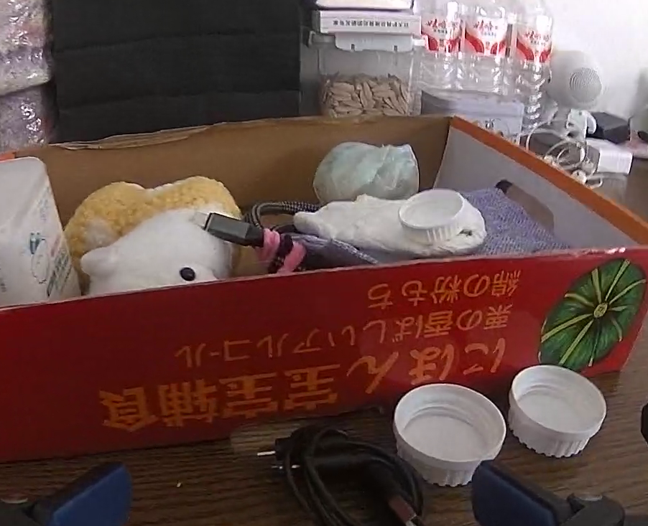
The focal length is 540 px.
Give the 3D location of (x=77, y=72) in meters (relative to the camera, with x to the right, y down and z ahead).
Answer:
(-0.249, -0.205, 0.490)

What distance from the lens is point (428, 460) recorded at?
16.9cm

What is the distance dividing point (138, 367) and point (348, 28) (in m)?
0.40

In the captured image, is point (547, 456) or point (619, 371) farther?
point (619, 371)

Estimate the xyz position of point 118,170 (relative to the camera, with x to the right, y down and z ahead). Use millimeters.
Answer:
(-140, -67, 349)

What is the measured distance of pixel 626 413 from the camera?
0.684 ft

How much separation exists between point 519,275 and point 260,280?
0.09 metres

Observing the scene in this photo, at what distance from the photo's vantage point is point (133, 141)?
0.34m

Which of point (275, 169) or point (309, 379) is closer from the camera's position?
point (309, 379)

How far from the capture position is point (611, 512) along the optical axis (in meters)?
0.08

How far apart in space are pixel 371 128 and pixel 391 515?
28.7cm

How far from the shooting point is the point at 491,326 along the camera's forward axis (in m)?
0.19

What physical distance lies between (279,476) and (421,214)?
0.12 meters

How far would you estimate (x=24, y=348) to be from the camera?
14.8 cm

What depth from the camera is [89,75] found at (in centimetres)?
49.4

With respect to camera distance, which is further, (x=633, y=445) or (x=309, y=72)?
(x=309, y=72)

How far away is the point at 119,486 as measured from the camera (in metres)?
0.12

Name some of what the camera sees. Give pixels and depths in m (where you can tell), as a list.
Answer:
- white cap [432,217]: 0.227 m
- white container [1,242]: 0.177 m
- plush toy [155,257]: 0.216 m
- coiled black cable [356,494]
- red cardboard box [234,379]: 0.175 m
